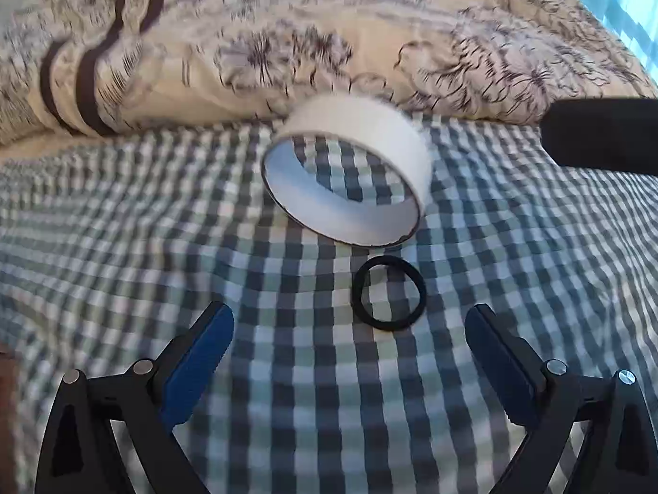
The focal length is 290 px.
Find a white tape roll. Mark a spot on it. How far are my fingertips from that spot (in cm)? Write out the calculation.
Where the fingertips would meet: pixel (348, 299), depth ≈ 13.1 cm
White tape roll: pixel (372, 125), depth ≈ 10.9 cm
Ahead = object depth − fingertip depth = 10.9 − 13.1 = -2.2 cm
Right of the fingertips ≈ 0.9 cm
Down from the fingertips ≈ -7.2 cm
Distance = √(ahead² + right² + down²) = √((-2.2)² + 0.9² + (-7.2)²) = 7.6 cm
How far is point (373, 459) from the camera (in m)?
0.088
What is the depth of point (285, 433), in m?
0.095
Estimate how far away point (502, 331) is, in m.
0.081
